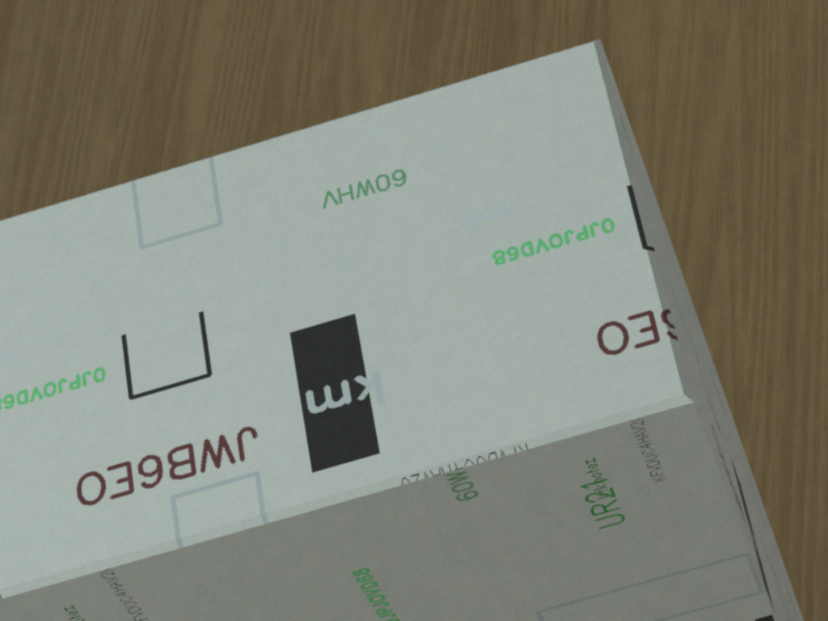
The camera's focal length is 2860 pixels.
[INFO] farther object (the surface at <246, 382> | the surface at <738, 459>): the surface at <738, 459>
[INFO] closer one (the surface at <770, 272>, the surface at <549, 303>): the surface at <549, 303>
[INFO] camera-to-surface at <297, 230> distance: 337 millimetres
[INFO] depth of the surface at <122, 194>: 347 millimetres
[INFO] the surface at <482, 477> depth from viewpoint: 316 millimetres
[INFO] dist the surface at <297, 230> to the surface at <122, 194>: 24 millimetres
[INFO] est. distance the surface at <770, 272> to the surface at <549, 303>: 363 millimetres
